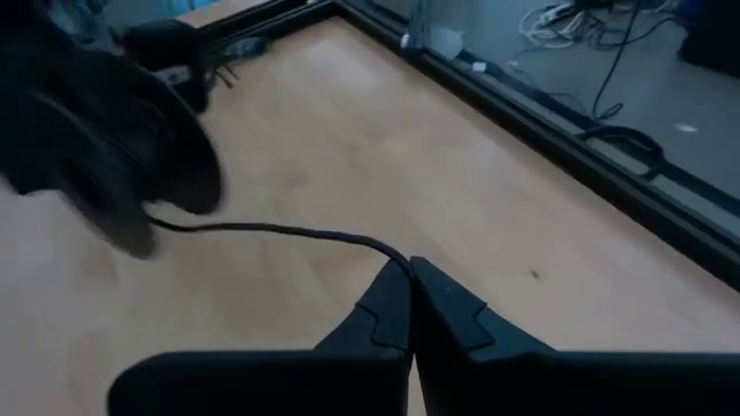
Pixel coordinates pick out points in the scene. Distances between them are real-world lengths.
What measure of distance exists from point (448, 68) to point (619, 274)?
24.7 centimetres

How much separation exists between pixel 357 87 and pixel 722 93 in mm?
1738

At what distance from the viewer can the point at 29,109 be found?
164mm

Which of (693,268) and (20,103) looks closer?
(20,103)

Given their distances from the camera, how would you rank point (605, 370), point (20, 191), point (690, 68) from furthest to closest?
point (690, 68)
point (20, 191)
point (605, 370)

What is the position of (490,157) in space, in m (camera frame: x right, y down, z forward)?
(0.101, -0.045, 0.328)

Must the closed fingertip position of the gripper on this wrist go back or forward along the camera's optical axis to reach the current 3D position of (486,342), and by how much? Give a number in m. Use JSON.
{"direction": "back", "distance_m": 0.049}

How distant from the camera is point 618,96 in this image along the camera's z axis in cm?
149.6

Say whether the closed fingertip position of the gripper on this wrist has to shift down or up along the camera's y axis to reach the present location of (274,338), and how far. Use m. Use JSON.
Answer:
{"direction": "down", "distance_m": 0.067}

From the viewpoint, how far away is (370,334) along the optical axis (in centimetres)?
6.3

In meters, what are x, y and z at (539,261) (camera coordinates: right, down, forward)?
(0.115, 0.037, 0.264)

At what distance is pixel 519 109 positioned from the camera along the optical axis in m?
0.334

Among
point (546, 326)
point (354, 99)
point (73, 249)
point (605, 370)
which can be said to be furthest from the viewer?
point (354, 99)

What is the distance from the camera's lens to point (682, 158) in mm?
1272

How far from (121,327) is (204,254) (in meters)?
0.073

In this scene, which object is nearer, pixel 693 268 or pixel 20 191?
pixel 20 191

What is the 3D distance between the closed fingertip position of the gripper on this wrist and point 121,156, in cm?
13.8

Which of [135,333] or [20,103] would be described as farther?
[135,333]

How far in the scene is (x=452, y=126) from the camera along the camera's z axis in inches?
14.01

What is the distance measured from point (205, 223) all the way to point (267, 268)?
77 millimetres

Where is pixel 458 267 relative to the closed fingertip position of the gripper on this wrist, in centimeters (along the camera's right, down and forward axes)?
(4.9, 2.3, 15.9)

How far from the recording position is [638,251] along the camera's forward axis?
0.261 m

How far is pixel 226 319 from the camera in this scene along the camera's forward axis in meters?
0.262

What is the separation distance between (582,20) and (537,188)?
203.7cm

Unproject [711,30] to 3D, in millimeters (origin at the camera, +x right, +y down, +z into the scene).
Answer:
(1336, -710, 1487)

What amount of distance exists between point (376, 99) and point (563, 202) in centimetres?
20.7

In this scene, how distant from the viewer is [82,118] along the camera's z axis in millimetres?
169
